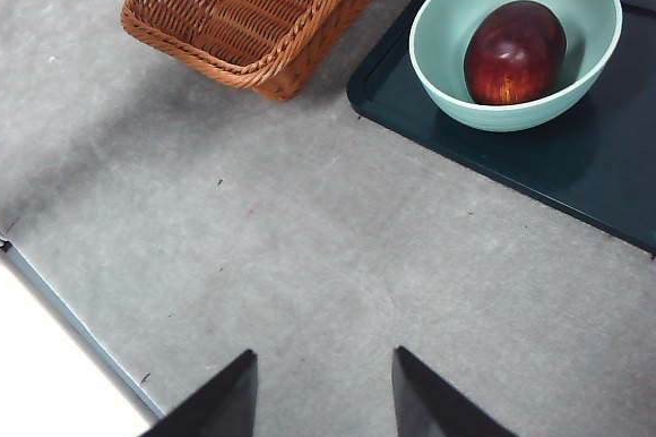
Q1. Ignoring horizontal offset, is the teal bowl at pixel (583, 0) down or up from the dark tray at pixel (598, 162) in the frame?
A1. Up

Q2. Keeping the gripper fixed, which way in the image must the dark tray at pixel (598, 162) be moved to line up with it: left or right?
A2. Left

Q3. Would a leftward move of the gripper carry it away from the teal bowl at pixel (583, 0)? (Y/N)
A3. Y

